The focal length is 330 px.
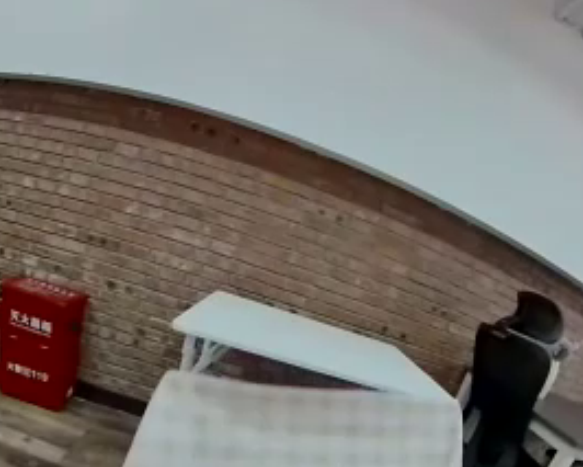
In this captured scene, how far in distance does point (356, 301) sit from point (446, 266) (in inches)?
19.24

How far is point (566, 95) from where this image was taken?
1.459 m

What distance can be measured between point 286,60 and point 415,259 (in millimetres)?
1042

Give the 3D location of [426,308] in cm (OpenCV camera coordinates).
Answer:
(66.5, 34.2, 152.2)

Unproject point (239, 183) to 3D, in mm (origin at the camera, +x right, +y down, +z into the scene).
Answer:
(-224, -224, 1515)

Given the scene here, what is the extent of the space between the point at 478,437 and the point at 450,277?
2.583ft

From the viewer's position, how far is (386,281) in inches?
59.81

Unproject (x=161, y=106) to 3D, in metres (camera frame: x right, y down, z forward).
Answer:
(-0.578, -0.589, 1.520)

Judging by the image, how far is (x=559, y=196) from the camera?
143.4 cm

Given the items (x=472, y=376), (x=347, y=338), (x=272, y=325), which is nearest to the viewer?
(x=272, y=325)

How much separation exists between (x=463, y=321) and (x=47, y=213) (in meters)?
2.126

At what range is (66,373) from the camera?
1.333m

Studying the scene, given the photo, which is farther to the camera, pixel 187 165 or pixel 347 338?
pixel 187 165

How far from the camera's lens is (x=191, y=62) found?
1395 millimetres

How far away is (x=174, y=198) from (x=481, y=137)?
1.389 meters

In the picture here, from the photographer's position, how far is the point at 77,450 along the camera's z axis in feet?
3.450

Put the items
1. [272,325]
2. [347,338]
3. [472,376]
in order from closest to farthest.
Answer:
[272,325] → [347,338] → [472,376]

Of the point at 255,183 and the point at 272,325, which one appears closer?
the point at 272,325

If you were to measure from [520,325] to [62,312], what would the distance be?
1935mm

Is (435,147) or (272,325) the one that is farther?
(435,147)

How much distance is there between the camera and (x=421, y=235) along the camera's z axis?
5.036 feet

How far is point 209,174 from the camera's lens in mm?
1512

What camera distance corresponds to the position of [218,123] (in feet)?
5.003
